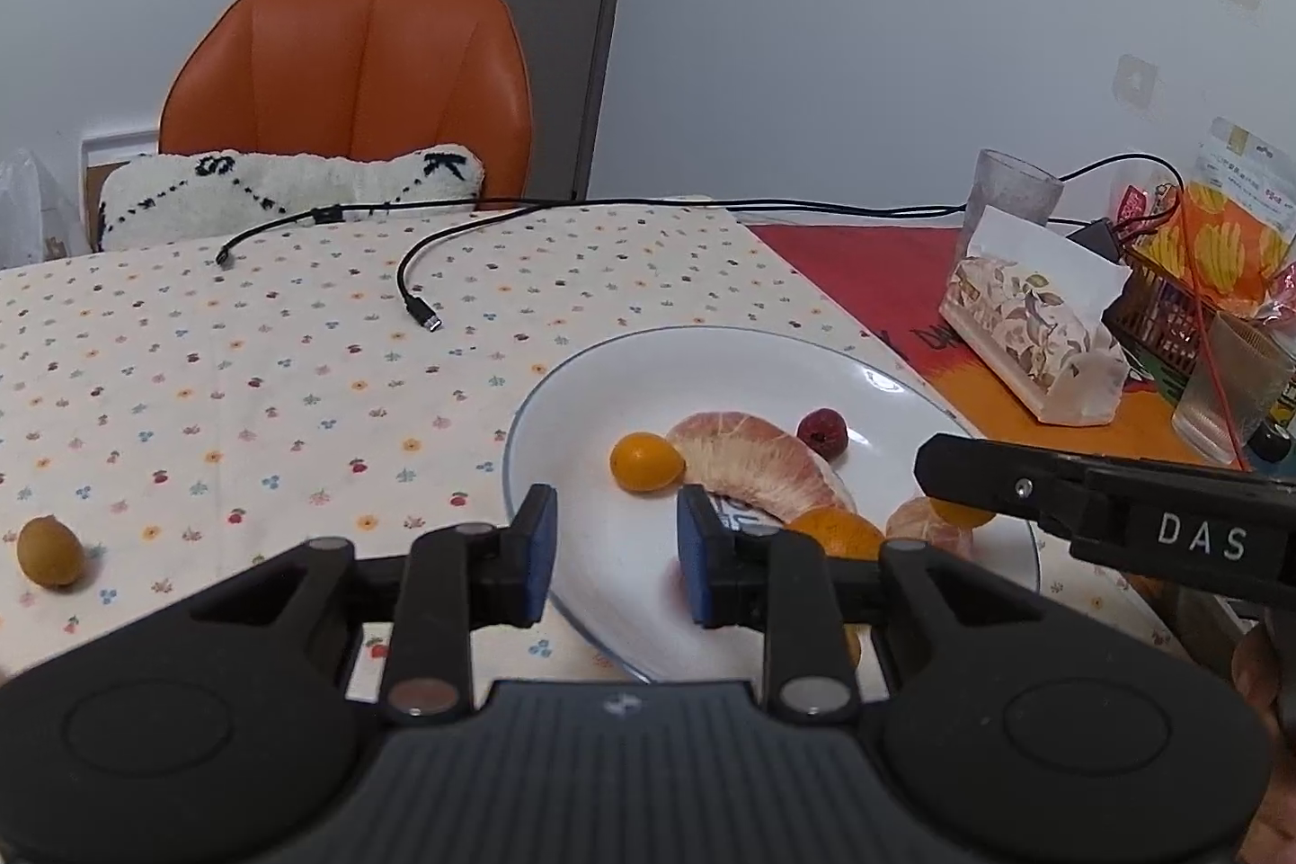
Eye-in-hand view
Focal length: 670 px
Relative position in the image: is the white plate @ column 615, row 579 right or left of the small dark red fruit @ column 824, row 429? left
I need to know whether the orange fruit @ column 644, row 461 is narrow enough for fingers that open to 4.6 cm. Is it? Write 1 for yes and 0 for no. 1
Taking the white plate @ column 615, row 579 as the starting point, is the small dark red fruit @ column 824, row 429 up or down in the frame? up
In camera terms, the target is the small dark red fruit @ column 824, row 429: what left/right, up/down and forward/back move should the orange fruit @ column 644, row 461 make to get there? Measure in centimeters. Count right and down and forward as positive. (8, -1, 3)
